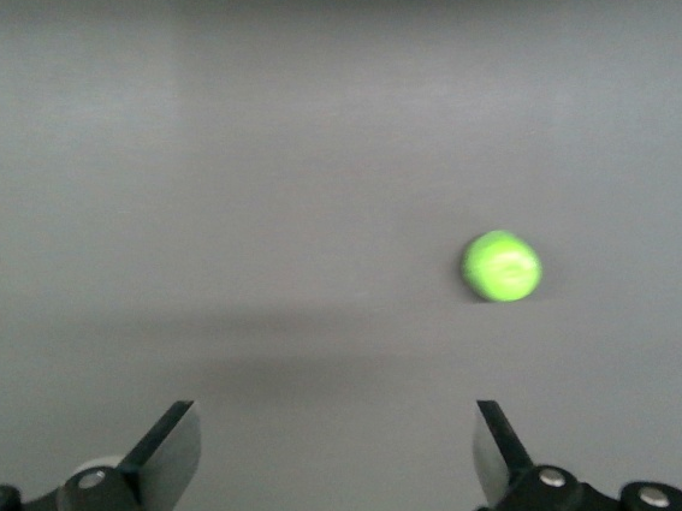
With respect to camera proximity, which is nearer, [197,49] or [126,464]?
[126,464]

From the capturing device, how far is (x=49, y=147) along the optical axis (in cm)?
53.5

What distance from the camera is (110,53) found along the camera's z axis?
1.687ft

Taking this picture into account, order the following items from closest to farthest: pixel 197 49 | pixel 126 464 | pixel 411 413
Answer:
1. pixel 126 464
2. pixel 197 49
3. pixel 411 413

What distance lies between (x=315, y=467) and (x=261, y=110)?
433mm

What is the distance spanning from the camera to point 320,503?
1.931ft

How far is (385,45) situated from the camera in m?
0.496

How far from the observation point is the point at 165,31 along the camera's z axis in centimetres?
50.7

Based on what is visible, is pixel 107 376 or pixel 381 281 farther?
pixel 107 376

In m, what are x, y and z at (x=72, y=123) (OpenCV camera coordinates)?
(-0.301, -0.149, 0.529)

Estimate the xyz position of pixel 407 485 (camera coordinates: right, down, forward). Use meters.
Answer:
(0.083, 0.288, 0.578)

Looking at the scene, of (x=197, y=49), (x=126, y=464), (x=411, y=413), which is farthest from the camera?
(x=411, y=413)

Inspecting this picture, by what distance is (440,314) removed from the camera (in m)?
0.541

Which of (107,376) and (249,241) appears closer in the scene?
(249,241)

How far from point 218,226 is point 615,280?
1.513ft

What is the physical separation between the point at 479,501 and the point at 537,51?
539 mm

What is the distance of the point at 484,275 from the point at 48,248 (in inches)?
19.55

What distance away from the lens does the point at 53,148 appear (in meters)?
0.535

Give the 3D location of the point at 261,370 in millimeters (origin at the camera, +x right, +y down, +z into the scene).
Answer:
(-95, 139, 564)

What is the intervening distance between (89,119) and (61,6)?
120 millimetres

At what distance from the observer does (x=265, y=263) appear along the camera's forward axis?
1.780 ft

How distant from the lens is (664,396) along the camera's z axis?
0.541 m

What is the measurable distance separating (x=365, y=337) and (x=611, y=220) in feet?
1.021
